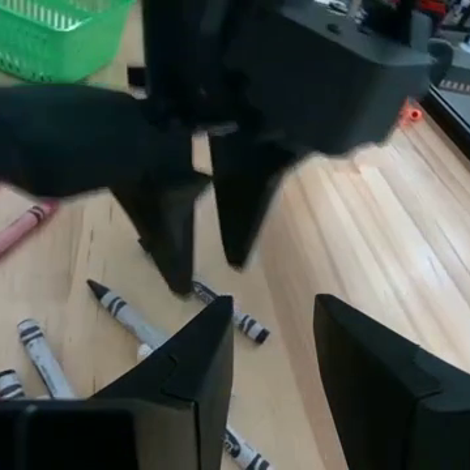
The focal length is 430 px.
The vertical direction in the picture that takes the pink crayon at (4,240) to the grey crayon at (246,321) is down.
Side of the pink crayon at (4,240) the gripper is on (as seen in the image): right
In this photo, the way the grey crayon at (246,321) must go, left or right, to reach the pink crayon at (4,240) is left.
